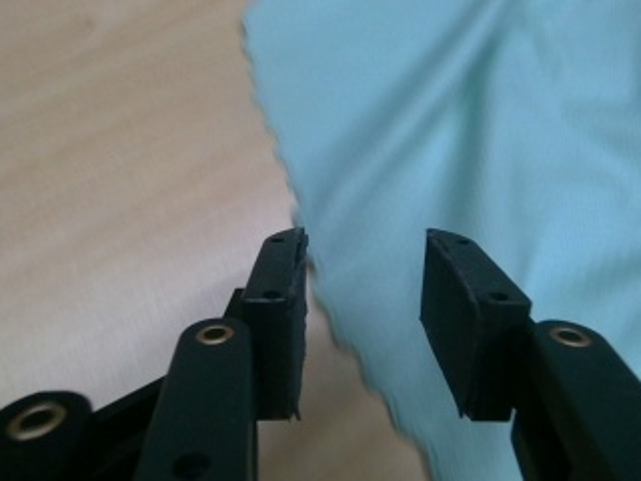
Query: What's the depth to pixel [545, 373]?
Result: around 2.5 in
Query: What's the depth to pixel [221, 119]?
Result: around 6.3 in
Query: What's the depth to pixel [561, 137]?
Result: around 6.3 in
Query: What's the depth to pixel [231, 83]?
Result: around 6.7 in
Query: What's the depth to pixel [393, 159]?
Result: around 6.0 in
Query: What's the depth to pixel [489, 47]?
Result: around 7.1 in
